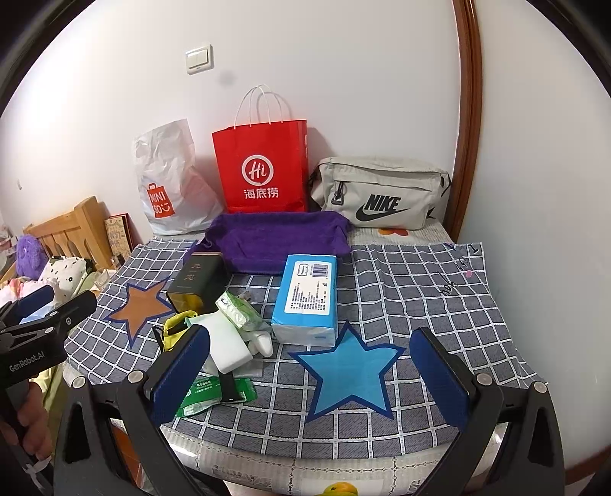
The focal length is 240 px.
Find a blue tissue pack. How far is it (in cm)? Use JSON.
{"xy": [304, 317], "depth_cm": 32.1}
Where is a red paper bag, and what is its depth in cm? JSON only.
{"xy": [262, 161], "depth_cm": 54.7}
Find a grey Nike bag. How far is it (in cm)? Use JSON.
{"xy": [374, 192], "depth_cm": 55.8}
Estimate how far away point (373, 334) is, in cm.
34.9
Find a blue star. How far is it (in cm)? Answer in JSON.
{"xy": [348, 371], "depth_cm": 30.3}
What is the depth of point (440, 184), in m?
0.568
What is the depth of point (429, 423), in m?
0.225
